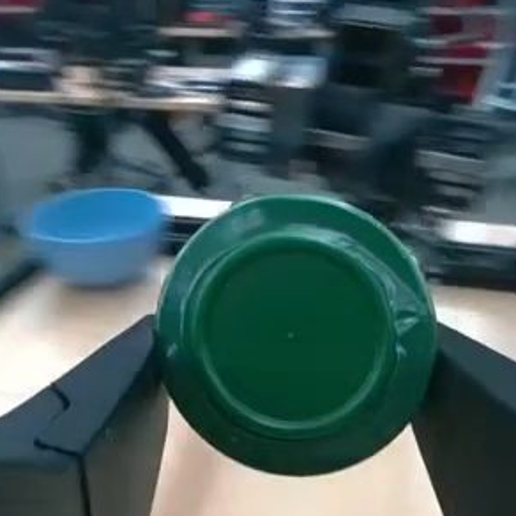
> In the real world, how wide is the green-lidded spice jar?
Around 1.7 inches.
> What's the distance from my viewpoint to the green-lidded spice jar?
Around 3.3 inches.
